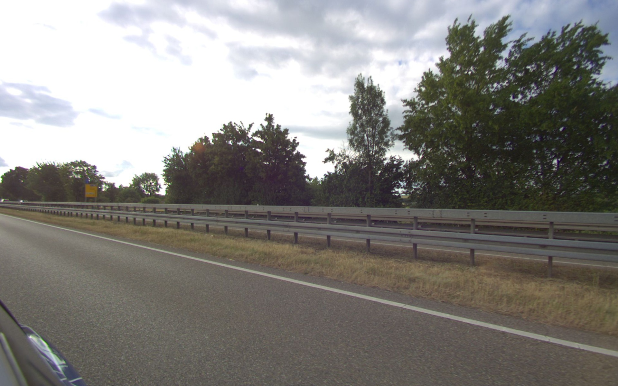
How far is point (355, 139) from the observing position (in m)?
22.7

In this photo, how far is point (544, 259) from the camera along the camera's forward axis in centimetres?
718

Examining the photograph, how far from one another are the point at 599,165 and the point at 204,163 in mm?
33457

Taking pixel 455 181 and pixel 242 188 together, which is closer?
pixel 455 181

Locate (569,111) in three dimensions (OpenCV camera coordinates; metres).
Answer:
(11.14, -3.30, 13.46)

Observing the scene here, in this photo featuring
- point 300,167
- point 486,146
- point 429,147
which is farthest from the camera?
point 300,167

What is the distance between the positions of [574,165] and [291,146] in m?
18.9

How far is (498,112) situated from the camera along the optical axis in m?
15.7

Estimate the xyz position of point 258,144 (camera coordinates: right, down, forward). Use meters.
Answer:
(-4.31, -4.36, 30.27)

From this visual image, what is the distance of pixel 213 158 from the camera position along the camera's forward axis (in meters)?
33.2

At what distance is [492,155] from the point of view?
17.4 meters

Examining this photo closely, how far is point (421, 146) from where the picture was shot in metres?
19.7

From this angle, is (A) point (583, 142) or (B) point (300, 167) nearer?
(A) point (583, 142)

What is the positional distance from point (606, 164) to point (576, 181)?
49.5 inches

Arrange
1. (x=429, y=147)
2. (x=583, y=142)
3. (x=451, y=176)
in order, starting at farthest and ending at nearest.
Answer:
(x=429, y=147) > (x=451, y=176) > (x=583, y=142)

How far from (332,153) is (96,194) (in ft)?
194

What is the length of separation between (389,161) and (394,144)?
1311 mm

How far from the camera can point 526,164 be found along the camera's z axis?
16.6 meters

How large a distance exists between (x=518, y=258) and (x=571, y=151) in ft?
38.6

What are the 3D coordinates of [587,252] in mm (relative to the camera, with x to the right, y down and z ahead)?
(4853, 999, 5493)

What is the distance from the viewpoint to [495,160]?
17349 mm

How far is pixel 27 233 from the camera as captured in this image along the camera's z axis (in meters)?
14.2

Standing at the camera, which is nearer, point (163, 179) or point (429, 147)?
point (429, 147)
